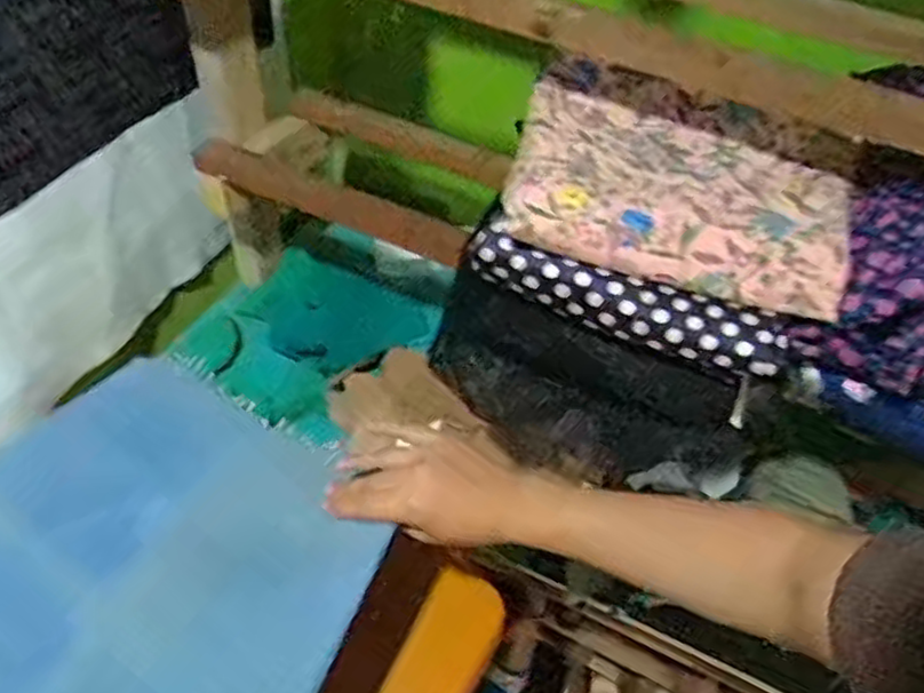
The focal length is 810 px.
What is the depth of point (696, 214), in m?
0.59
